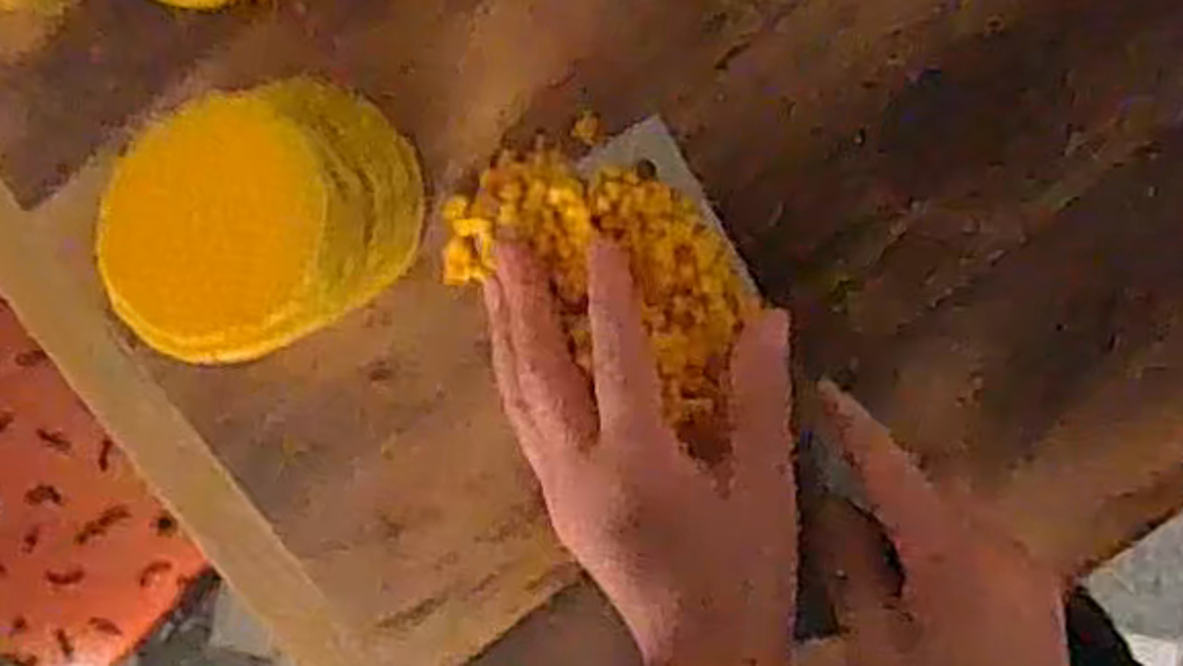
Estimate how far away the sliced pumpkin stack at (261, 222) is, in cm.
45.8
